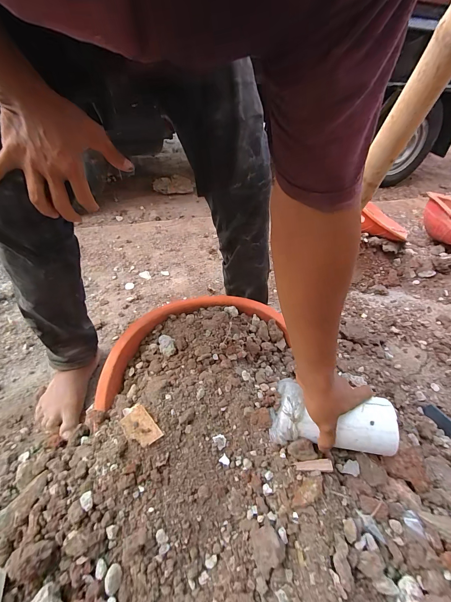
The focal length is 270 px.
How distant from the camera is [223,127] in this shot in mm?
398

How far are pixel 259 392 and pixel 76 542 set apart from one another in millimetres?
344

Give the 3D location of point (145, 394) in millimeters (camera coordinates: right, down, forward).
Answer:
(-143, 168, 481)

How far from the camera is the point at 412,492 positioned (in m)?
0.43

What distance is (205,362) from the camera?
515 mm

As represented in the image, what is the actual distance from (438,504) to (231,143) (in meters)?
0.65

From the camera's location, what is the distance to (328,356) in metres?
0.34

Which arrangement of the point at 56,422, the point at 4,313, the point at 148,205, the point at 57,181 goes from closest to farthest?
the point at 57,181 → the point at 56,422 → the point at 4,313 → the point at 148,205

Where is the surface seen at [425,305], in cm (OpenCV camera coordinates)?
(67.4, 1.6, 90.3)

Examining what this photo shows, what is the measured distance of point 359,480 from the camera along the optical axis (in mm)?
427

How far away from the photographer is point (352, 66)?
15.7 centimetres

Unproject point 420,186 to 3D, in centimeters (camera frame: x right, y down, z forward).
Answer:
(157.0, -92.6, 216.7)

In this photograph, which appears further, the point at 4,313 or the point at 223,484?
the point at 4,313

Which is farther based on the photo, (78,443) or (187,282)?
(187,282)

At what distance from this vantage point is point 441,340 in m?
0.77

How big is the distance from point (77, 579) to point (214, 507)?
20.8 cm

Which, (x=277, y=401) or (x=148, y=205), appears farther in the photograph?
(x=148, y=205)

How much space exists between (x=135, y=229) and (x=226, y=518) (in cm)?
111.9

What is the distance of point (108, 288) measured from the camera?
974mm

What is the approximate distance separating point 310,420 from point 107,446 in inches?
12.85

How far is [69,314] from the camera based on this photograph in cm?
53.1

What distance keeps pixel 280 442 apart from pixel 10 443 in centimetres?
52.7

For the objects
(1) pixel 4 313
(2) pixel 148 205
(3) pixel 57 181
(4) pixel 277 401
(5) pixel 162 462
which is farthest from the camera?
(2) pixel 148 205
